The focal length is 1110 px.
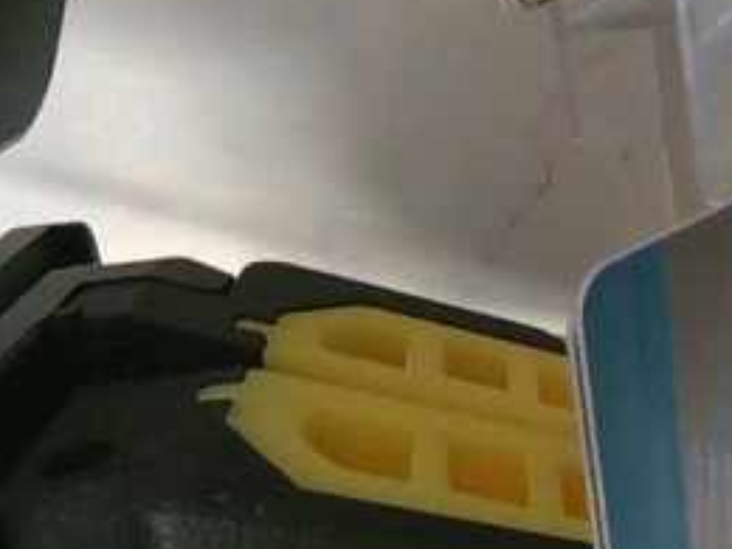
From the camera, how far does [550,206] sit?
161 millimetres

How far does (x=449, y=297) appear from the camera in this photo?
18.0 cm

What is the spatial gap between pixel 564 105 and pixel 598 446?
0.085m

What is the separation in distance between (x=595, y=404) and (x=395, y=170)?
10.4 cm

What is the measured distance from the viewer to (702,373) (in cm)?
8.3

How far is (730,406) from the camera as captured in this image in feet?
0.281

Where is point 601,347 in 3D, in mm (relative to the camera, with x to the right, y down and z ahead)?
(17, 5, 77)

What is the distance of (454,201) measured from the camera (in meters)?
0.172

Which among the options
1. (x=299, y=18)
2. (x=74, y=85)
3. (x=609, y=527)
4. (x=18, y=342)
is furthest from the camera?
(x=74, y=85)

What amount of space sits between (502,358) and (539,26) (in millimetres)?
56

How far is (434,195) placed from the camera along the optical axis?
17.4 cm

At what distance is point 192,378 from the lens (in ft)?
0.329

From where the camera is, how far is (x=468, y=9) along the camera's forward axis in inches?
6.20

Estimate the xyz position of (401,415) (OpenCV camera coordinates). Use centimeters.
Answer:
(0.3, 1.3, 10.0)

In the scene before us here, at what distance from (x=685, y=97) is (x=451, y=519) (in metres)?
0.078

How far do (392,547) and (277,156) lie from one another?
11.9 centimetres

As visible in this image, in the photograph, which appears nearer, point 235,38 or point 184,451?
point 184,451

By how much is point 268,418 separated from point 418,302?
38 mm

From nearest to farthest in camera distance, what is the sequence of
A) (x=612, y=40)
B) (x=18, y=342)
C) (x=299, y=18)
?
(x=18, y=342)
(x=612, y=40)
(x=299, y=18)

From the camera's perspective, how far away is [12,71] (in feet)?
0.334

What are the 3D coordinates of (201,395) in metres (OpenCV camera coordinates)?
(-0.014, 0.011, 0.097)

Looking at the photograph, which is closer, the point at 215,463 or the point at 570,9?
the point at 215,463

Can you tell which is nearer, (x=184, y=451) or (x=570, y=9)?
(x=184, y=451)
